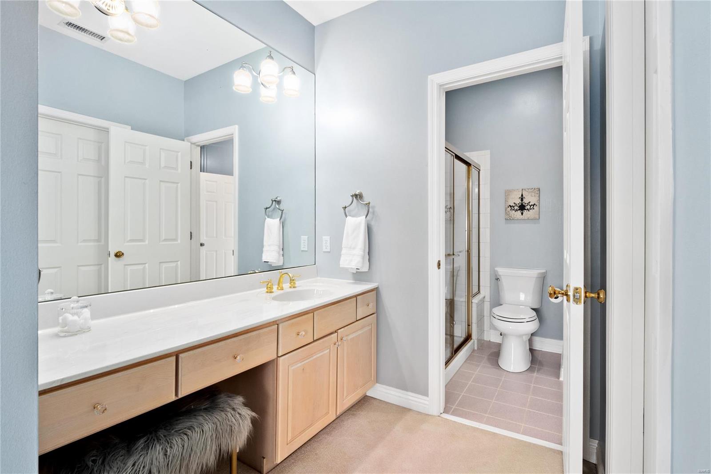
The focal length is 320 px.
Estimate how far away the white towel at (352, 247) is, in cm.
220.1
